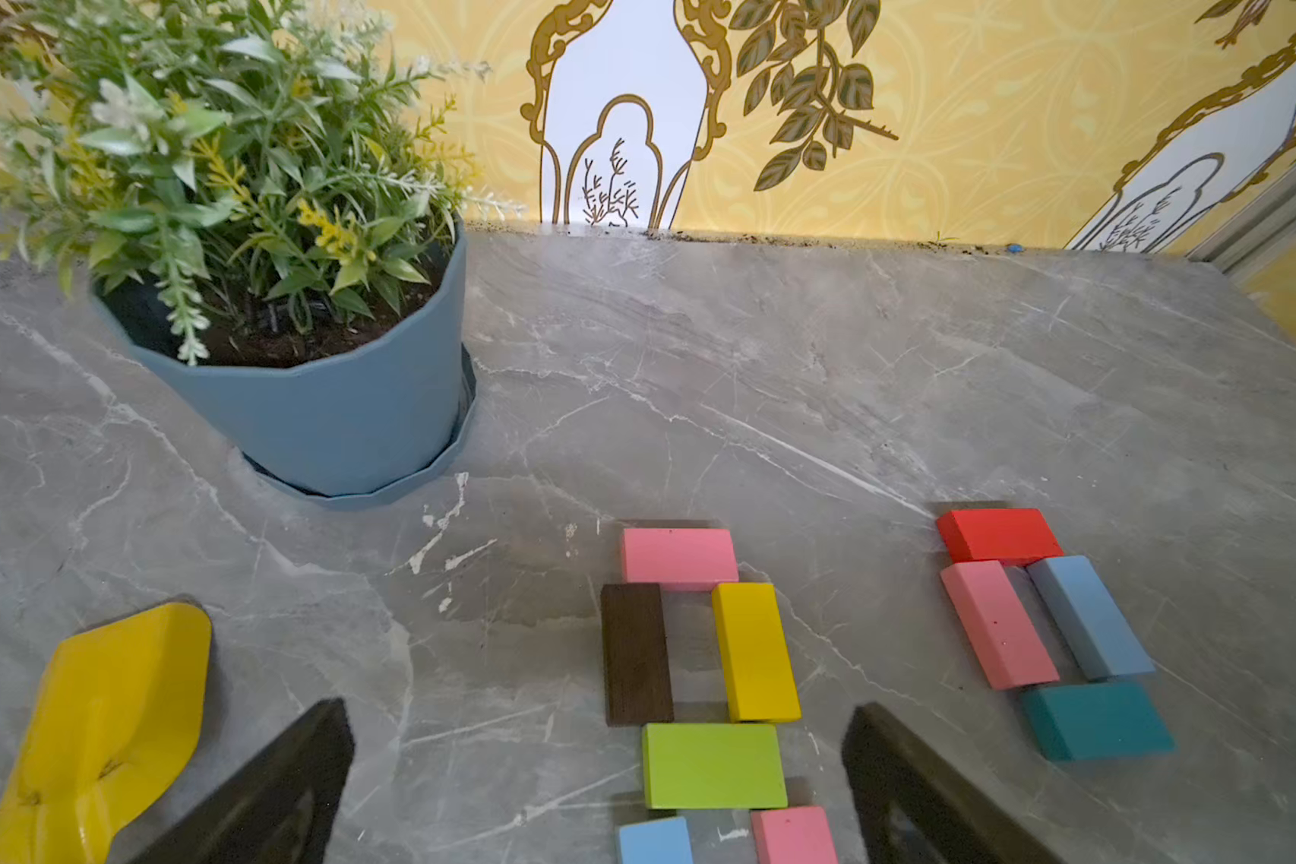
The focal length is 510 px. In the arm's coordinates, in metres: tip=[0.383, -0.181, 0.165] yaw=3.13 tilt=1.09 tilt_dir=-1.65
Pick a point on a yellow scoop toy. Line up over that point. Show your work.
Yellow scoop toy: pixel (107, 734)
Where the gripper would land: (544, 786)
Offset right in the picture ≈ -0.169 m
Offset up in the picture ≈ 0.014 m
Picture right, in the arm's axes = (cos(yaw), sin(yaw)) = (cos(3.13), sin(3.13)) = (-1.000, 0.012)
Picture up, in the arm's axes = (-sin(yaw), cos(yaw)) = (-0.012, -1.000)
Move = offset right × picture right + offset up × picture up = -0.169 × (-1.000, 0.012) + 0.014 × (-0.012, -1.000) = (0.169, -0.016) m
Goal = tip + move = (0.383, -0.181) + (0.169, -0.016) = (0.552, -0.197) m
Length of the move = √(0.169² + (-0.016)²) = 0.170 m
Lined up to begin with (within 0.02 m)? 0.170 ≥ 0.02, so no
